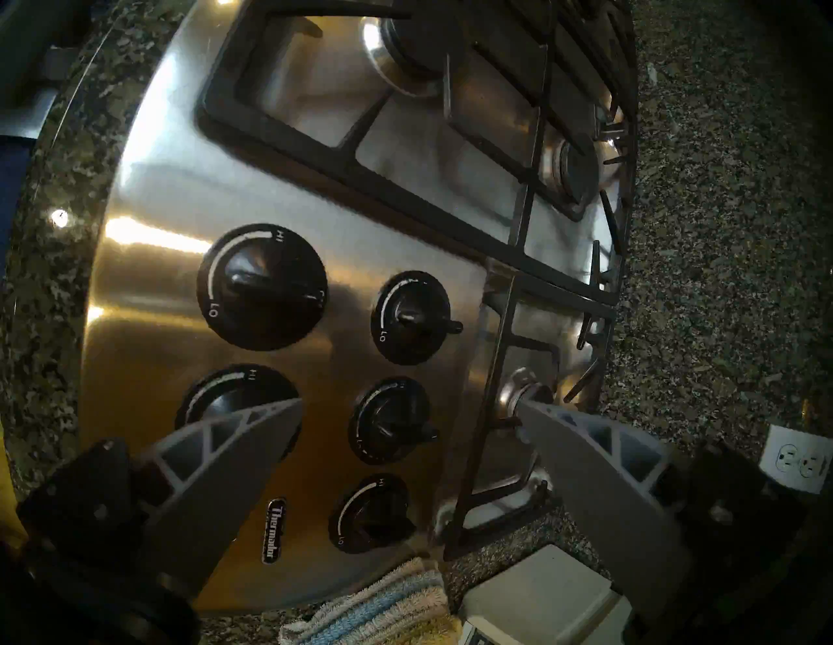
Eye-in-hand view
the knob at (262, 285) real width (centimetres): 7
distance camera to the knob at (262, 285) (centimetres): 14
